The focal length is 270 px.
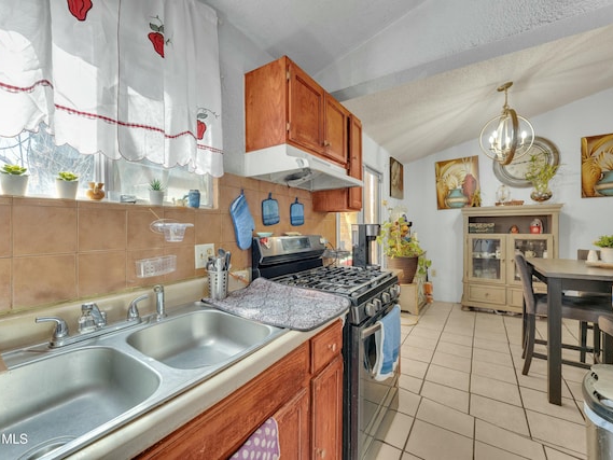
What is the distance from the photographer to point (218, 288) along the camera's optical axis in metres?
1.26

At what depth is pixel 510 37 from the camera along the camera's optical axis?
5.12 feet

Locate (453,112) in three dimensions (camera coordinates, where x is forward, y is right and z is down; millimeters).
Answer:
(3151, 1695, -1365)

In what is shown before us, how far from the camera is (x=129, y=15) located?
3.25ft

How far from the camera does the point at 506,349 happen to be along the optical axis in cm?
277

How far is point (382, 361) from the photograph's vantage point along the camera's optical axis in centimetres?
145

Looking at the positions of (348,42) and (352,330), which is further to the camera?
(348,42)

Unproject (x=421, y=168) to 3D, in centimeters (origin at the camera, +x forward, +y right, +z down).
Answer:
(470, 200, -107)

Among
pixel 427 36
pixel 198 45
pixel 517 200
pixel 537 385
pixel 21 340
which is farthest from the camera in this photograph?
pixel 517 200

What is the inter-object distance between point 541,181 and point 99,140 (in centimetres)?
488

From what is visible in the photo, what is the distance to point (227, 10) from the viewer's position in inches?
56.9

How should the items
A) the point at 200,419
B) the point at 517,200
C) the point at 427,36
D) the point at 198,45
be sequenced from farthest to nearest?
the point at 517,200 > the point at 427,36 > the point at 198,45 > the point at 200,419

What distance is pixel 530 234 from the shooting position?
3751 mm

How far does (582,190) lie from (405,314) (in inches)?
113

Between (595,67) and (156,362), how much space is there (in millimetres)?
4596

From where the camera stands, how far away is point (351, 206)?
233cm

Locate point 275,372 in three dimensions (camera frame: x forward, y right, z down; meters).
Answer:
(0.84, -0.10, 0.45)

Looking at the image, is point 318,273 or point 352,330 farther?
point 318,273

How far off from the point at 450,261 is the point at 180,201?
14.5ft

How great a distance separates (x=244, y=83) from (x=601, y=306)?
310 centimetres

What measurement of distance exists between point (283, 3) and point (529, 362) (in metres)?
3.19

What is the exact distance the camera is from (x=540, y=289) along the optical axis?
3689 millimetres

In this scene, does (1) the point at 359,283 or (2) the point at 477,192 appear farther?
(2) the point at 477,192
